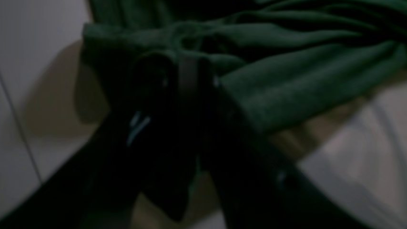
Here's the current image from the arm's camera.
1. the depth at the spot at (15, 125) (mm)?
133 mm.
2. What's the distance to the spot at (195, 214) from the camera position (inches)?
6.3 in.
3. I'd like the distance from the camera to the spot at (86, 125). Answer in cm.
Estimated at 14.7 cm.
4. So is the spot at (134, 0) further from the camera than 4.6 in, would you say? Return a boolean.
True
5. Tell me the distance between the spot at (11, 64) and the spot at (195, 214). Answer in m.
They're about 0.139 m apart.
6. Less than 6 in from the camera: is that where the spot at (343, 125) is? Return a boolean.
False
